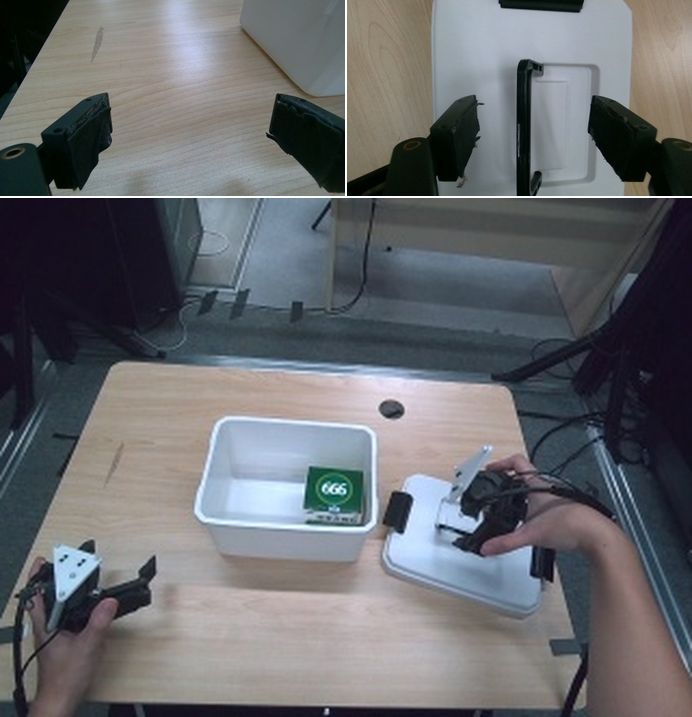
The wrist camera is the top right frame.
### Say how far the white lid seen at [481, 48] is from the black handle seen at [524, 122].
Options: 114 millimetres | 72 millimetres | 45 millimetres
72 millimetres

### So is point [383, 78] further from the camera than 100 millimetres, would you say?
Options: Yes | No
Yes

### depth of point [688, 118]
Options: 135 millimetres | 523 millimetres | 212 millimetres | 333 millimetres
212 millimetres

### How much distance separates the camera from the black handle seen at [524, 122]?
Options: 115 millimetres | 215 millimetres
115 millimetres

